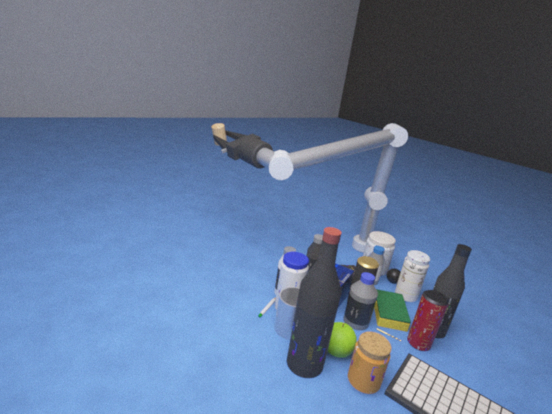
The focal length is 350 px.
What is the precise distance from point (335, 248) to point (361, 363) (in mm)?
227

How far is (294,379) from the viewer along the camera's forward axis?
668 mm

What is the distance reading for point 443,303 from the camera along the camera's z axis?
2.389ft

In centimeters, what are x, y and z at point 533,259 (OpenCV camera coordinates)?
(94.9, 19.4, 128.5)

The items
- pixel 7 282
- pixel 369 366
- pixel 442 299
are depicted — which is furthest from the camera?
pixel 7 282

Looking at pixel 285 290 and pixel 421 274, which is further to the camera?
pixel 421 274

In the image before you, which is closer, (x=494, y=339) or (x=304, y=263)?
(x=304, y=263)

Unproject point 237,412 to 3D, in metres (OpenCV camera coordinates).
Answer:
(-0.066, 0.348, 0.592)

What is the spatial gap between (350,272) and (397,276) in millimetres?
182

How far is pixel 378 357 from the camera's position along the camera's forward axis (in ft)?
2.032

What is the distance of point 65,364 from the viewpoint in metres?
0.635

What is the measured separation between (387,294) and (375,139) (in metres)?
0.425

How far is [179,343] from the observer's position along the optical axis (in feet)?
2.342

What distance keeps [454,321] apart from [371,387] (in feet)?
1.235

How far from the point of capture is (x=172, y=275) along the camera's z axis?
0.921 metres

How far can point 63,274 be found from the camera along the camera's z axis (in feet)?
2.853

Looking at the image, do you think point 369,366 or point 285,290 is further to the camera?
point 285,290

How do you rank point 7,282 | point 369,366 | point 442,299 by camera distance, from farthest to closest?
1. point 7,282
2. point 442,299
3. point 369,366

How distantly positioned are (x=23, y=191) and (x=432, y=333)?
1.406 metres

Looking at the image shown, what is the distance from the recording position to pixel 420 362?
2.379 ft

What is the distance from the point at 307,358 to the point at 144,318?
1.204ft

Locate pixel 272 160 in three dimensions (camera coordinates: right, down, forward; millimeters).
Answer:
(-7, -110, 824)

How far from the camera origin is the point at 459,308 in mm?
949
